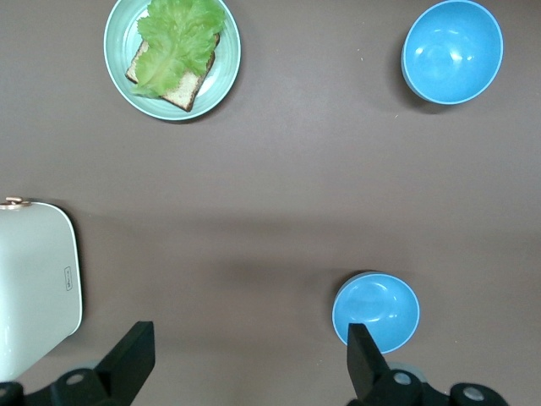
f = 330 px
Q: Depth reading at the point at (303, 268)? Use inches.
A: 21.6 inches.
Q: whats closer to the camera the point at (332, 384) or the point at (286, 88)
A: The point at (286, 88).
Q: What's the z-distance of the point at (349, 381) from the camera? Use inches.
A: 22.9 inches.
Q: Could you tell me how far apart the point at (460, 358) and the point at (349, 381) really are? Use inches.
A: 7.8 inches.
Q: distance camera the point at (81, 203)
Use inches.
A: 21.2 inches.
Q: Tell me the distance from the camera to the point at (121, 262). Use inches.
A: 21.8 inches.
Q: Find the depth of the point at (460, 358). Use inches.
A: 22.5 inches.
